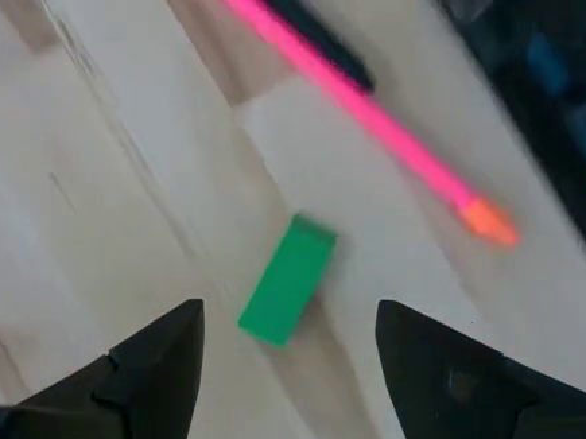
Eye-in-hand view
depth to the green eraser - 169 millimeters
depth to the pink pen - 173 millimeters
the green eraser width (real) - 20 millimeters
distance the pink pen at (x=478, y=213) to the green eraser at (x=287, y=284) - 82 millimeters
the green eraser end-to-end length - 50 millimeters
